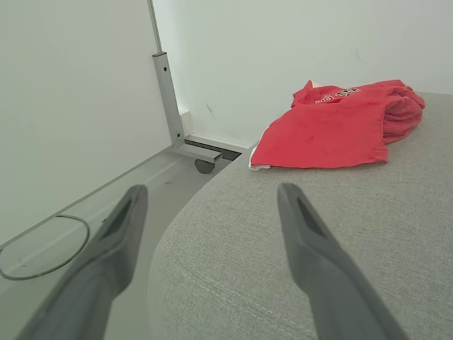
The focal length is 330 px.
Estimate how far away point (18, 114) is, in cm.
73.9
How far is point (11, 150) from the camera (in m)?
0.750
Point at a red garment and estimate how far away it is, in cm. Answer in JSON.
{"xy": [331, 134], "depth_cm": 37.9}
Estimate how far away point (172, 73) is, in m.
1.085
